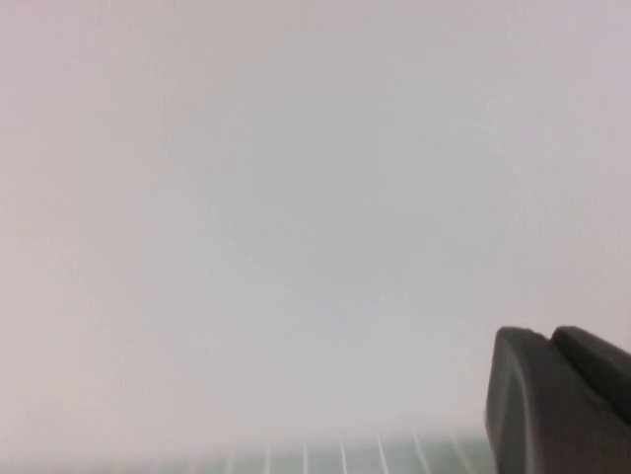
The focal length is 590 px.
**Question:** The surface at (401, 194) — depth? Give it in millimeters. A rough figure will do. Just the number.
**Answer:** 553

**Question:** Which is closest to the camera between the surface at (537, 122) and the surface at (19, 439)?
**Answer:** surface at (537, 122)

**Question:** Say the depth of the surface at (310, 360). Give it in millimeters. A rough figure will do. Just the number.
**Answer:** 612

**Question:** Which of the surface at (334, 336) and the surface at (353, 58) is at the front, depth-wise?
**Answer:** surface at (353, 58)

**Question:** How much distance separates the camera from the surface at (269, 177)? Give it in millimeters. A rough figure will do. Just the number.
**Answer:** 546

